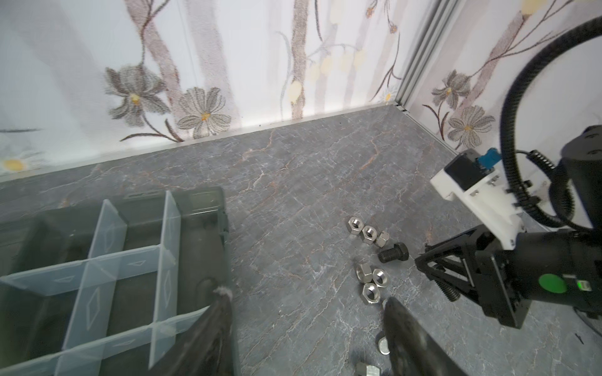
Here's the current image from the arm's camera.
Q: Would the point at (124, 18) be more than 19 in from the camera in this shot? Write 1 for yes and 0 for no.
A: 0
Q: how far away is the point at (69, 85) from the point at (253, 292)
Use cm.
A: 36.8 cm.
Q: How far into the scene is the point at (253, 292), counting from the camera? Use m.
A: 0.261 m.
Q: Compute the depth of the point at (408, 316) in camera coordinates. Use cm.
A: 7.6 cm.
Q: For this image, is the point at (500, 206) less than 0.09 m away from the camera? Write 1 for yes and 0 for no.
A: 0
